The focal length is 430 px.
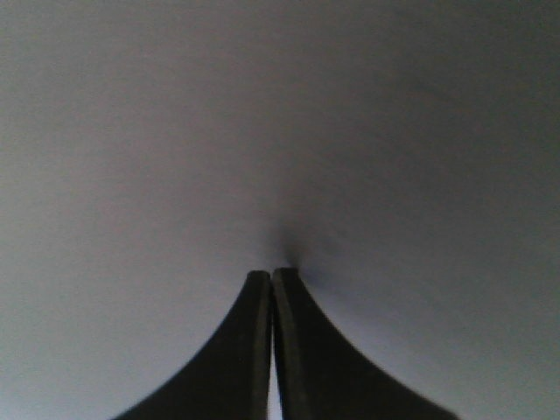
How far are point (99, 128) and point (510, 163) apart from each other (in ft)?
0.34

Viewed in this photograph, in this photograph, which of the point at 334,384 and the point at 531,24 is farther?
the point at 531,24

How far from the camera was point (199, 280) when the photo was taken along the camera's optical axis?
0.418ft

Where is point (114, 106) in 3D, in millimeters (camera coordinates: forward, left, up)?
(117, 41, 23)

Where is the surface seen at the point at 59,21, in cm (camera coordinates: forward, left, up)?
(11.3, 5.4, 4.4)

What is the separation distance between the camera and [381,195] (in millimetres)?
108

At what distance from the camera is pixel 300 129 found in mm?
108

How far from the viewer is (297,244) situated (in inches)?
4.62

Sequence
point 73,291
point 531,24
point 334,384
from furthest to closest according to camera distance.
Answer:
point 73,291 → point 531,24 → point 334,384

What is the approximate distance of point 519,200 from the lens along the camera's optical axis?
102mm

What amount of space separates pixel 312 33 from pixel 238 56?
1.9 centimetres

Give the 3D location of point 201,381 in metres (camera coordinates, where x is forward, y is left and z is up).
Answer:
(0.067, 0.010, -0.030)

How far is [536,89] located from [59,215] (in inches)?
5.07

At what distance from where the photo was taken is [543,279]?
0.346 ft

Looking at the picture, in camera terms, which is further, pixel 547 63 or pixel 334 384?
pixel 547 63

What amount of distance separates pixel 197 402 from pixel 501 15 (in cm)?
9.4

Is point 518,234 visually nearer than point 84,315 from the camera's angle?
Yes

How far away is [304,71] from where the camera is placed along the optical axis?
10.4cm

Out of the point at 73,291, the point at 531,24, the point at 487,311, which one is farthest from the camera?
the point at 73,291

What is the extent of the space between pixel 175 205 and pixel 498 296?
3.45 inches

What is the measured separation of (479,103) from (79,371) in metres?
0.15

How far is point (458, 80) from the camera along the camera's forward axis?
96 mm

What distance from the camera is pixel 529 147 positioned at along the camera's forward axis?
98 mm
